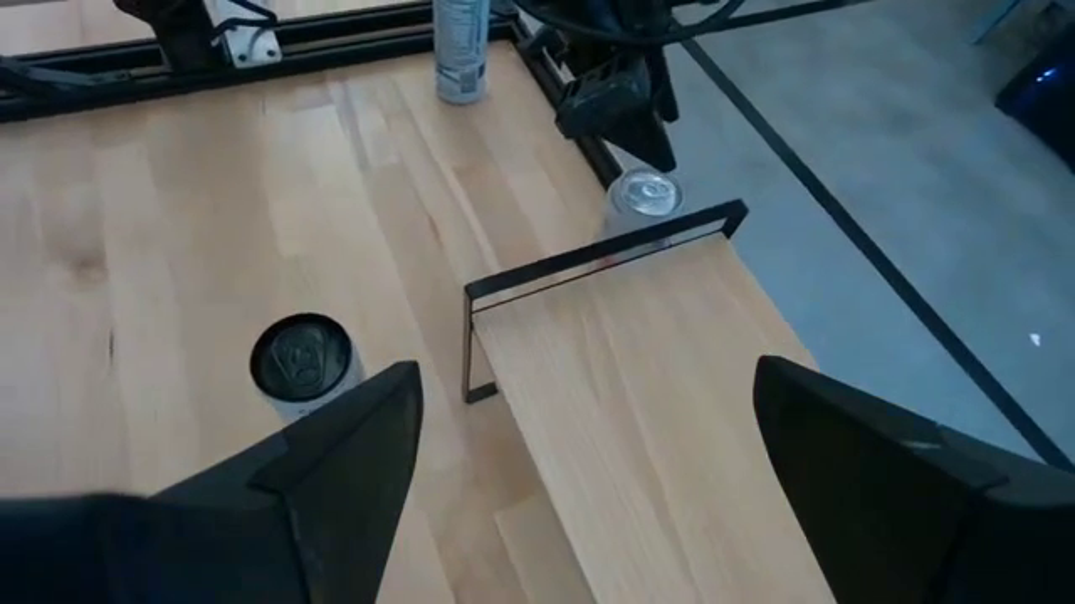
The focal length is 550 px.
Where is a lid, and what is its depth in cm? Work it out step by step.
Position in the image: (647, 193)
Edge pixels: (612, 192), (681, 192)
Apparent size = 681 − 612 = 69 px
Real size ≈ 5.6 cm
Distance = focal length × real size ÷ apparent size = 550 × 5.6 ÷ 69 = 44.6 cm
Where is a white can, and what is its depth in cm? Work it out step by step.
Position in the image: (454, 72)
Edge pixels: (435, 52), (486, 52)
Apparent size = 486 − 435 = 51 px
Real size ≈ 5.3 cm
Distance = focal length × real size ÷ apparent size = 550 × 5.3 ÷ 51 = 57.2 cm
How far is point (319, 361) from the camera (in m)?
0.302
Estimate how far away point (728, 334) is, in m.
0.353
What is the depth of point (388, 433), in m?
0.086
